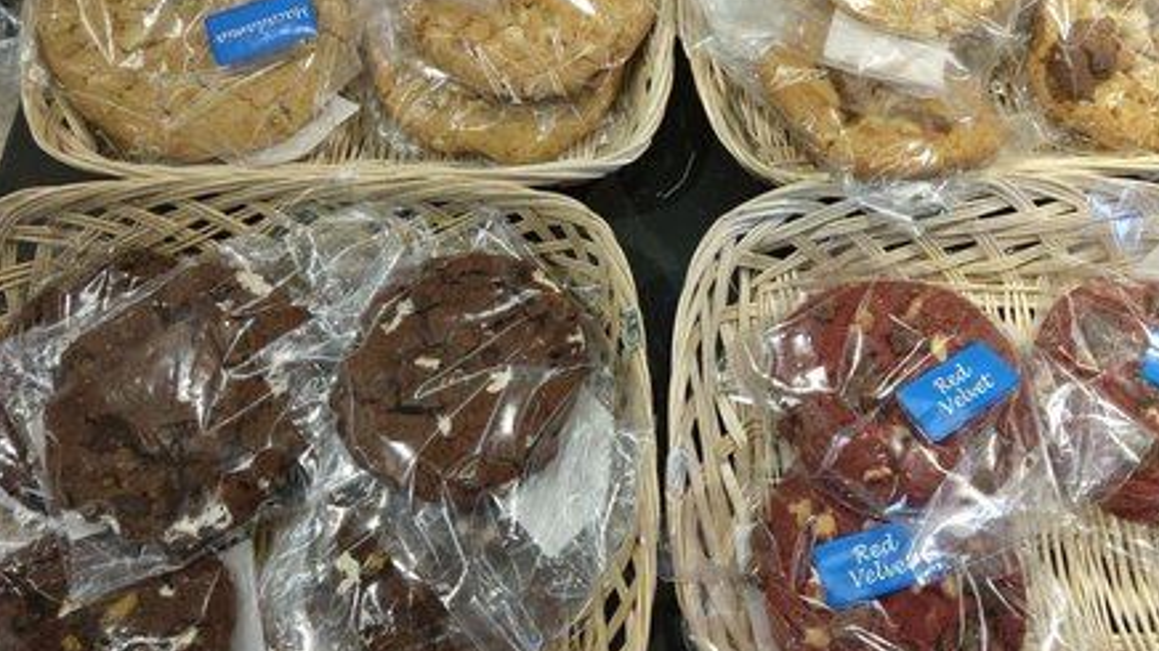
**Question:** How wide must the gripper open to fit around the double chocolate cookie @ (176, 410)? [metres]
**Answer:** ~0.095 metres.

